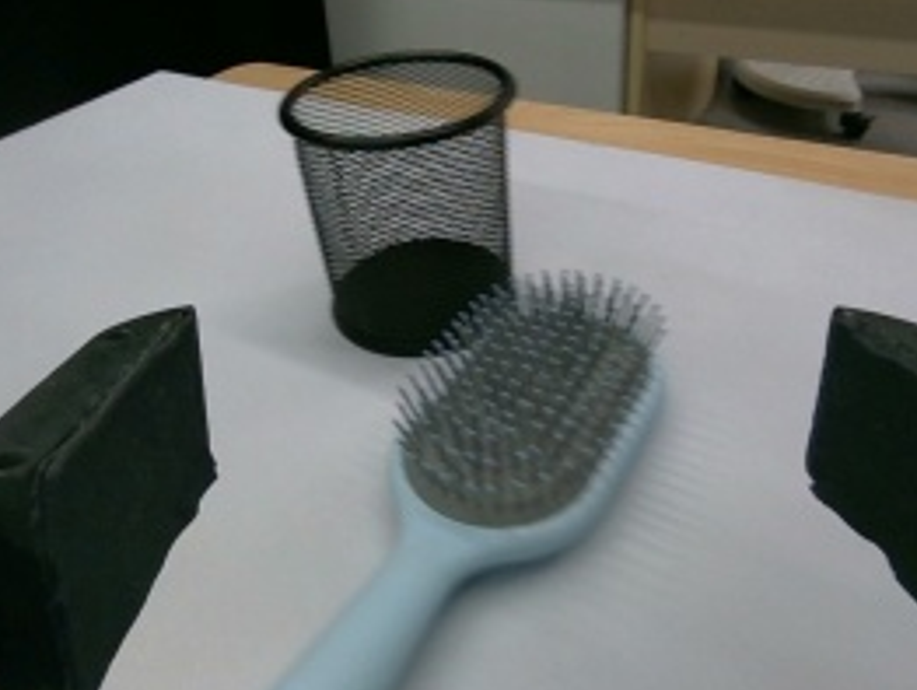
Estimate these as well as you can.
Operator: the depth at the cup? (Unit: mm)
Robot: 267
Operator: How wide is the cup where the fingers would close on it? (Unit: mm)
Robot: 76
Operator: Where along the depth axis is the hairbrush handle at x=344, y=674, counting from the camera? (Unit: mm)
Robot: 187
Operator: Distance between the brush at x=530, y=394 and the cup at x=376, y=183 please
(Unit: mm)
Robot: 90
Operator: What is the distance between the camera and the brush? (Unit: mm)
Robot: 254
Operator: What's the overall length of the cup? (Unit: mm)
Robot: 126
